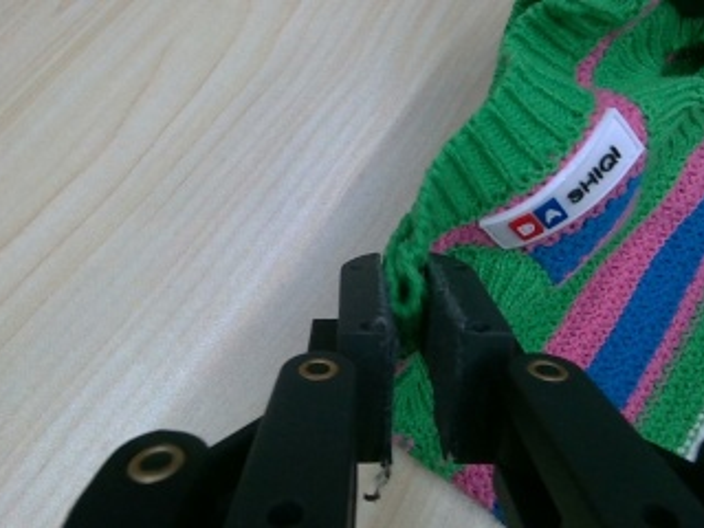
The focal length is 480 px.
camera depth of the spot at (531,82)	10.4 cm
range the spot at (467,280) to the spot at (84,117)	15.5 cm
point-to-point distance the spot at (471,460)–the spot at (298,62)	15.6 cm
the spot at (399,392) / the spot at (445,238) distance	4.1 cm
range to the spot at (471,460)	7.9 cm
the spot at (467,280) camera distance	9.3 cm
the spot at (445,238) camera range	12.1 cm
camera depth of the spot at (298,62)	18.3 cm
